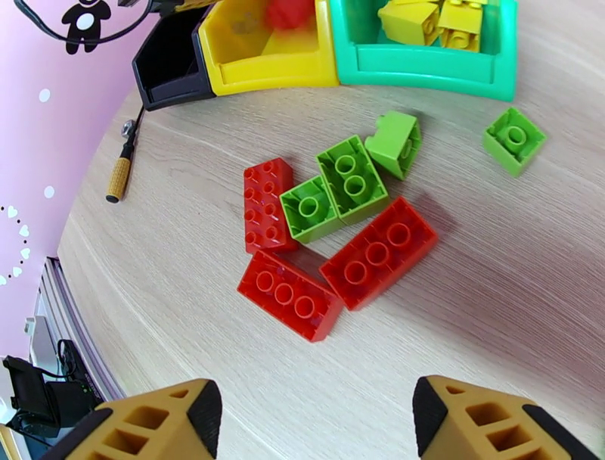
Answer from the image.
Estimate the left/right move needed to align the gripper with the green brick at (513, 139). (in cm)
12.2 cm right
To center the gripper on the yellow lego at (460, 20), go left or right?
right
Please estimate how far the yellow lego at (460, 20) lies ahead of the gripper tips along its pointing axis. (in cm)
16.4 cm
how far ahead of the gripper tips is the green brick at (513, 139) along its axis
(in cm)
11.1 cm
